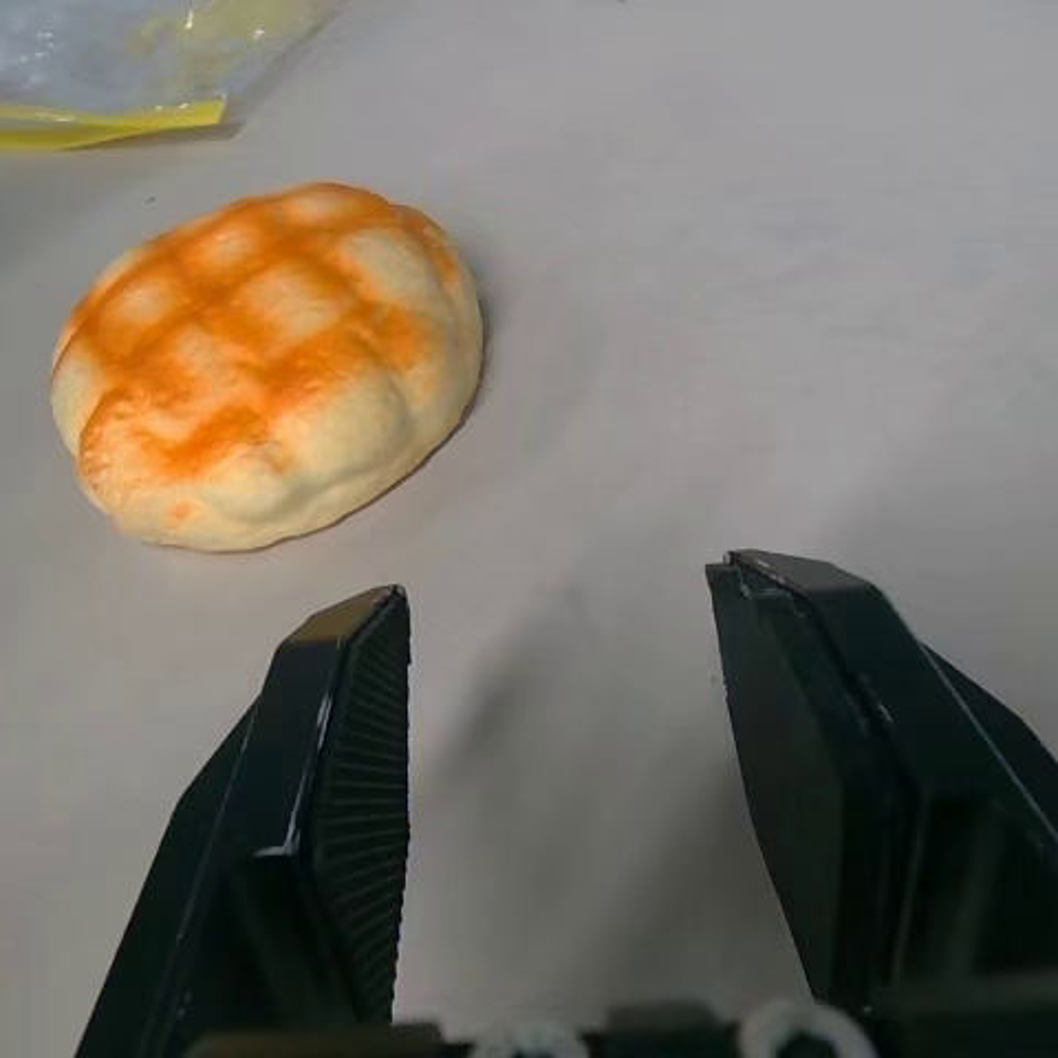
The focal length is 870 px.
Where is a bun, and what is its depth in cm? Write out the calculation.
Position in the image: (265, 364)
Endpoints: (66, 450), (475, 287)
Apparent size = √((475 - 66)² + (450 - 287)²) = 440 px
Real size ≈ 8.9 cm
Depth = focal length × real size / apparent size = 870 × 8.9 / 440 = 17.6 cm
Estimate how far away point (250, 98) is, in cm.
29.2
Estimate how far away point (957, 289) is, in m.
0.17
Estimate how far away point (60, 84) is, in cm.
32.5
